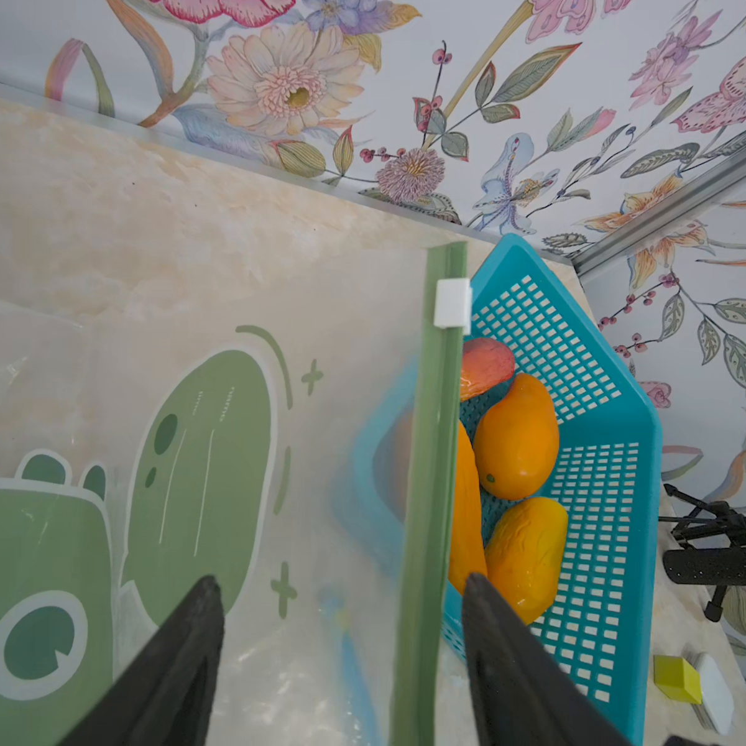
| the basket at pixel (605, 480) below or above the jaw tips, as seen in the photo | above |
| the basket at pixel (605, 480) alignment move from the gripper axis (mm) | right: 270, then down: 208 |
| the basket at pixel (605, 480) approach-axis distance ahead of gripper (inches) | 10.7 |
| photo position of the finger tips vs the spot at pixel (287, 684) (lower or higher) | higher |
